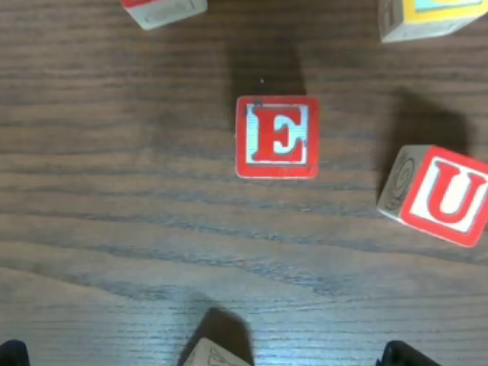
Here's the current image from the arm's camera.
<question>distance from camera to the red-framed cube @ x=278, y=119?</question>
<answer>0.17m.</answer>
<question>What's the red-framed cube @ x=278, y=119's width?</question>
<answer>0.03m.</answer>
